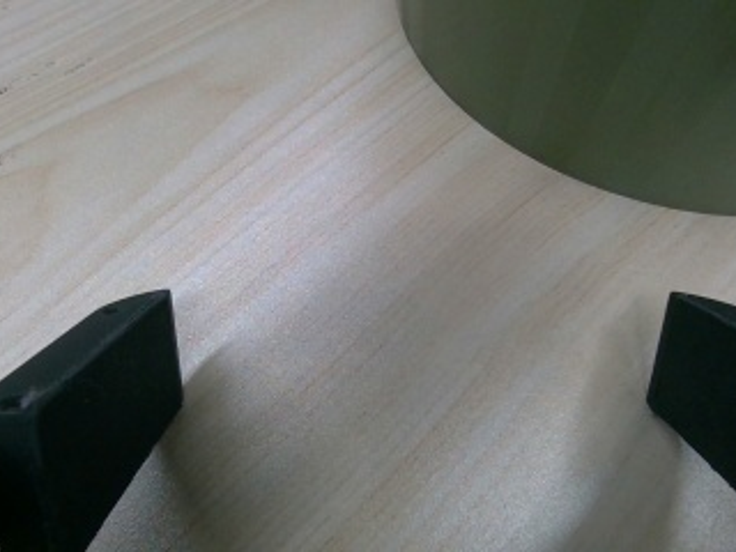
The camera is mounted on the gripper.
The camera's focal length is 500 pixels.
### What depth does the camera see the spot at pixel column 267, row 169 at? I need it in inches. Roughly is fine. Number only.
5

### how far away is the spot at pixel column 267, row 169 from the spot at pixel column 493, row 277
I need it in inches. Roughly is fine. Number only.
2

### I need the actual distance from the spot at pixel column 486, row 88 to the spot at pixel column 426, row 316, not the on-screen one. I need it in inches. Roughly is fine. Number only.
2

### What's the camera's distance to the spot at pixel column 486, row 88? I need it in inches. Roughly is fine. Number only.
5

